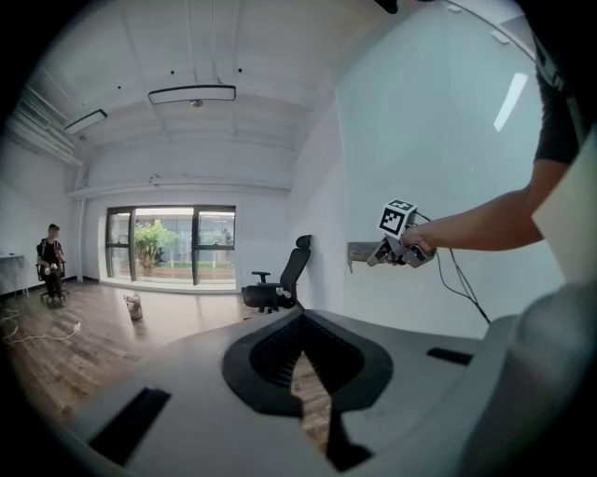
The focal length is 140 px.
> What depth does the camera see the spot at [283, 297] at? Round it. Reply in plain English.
Looks like 1.6 meters.
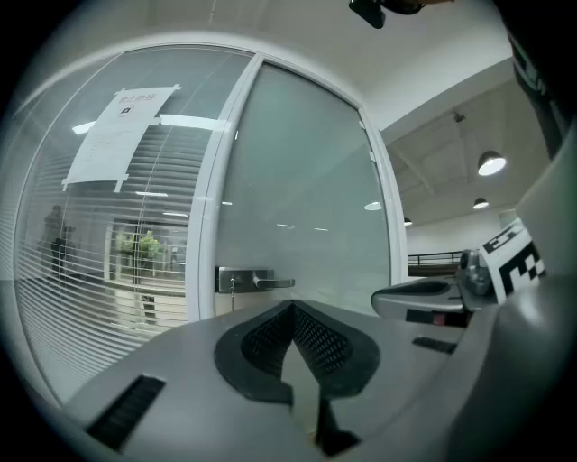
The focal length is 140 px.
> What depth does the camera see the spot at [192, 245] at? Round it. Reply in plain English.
Looks like 0.3 meters.
